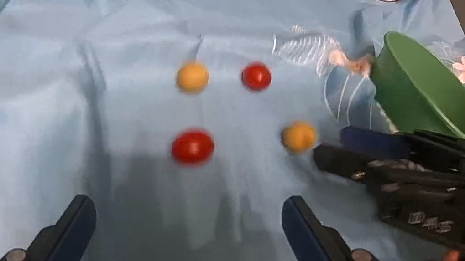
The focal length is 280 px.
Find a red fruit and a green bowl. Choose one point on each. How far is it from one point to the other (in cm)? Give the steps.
Red fruit: pixel (192, 147), depth ≈ 18.8 cm
Green bowl: pixel (420, 94), depth ≈ 20.5 cm
Gap across the image ≈ 22.9 cm
Depth gap = 20.5 − 18.8 = 1.7 cm
Distance = √(gap across the image² + depth gap²) = √(22.9² + 1.7²) = 23.0 cm
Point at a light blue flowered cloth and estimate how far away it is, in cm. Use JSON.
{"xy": [30, 92], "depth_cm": 17.4}
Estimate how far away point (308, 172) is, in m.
0.21
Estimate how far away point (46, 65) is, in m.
0.20
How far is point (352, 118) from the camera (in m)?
0.26
